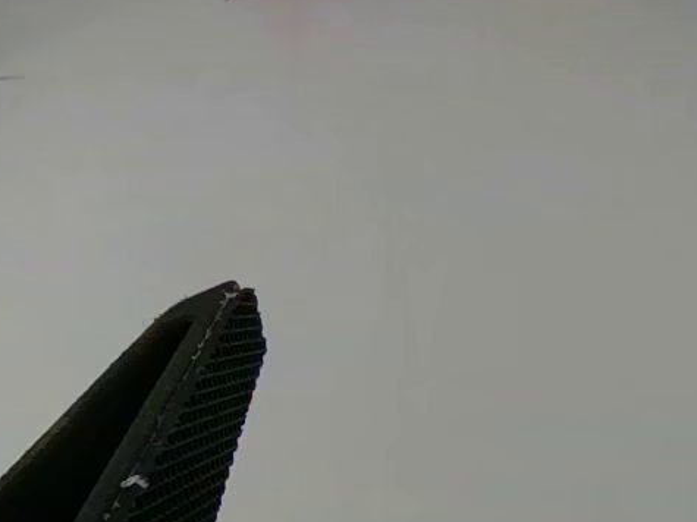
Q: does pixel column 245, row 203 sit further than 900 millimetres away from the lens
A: No.
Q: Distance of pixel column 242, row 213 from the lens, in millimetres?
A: 383 millimetres.
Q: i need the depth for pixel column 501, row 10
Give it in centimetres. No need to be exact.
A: 50 centimetres.
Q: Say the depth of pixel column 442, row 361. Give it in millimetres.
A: 300 millimetres.
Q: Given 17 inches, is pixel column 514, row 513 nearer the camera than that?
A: Yes.
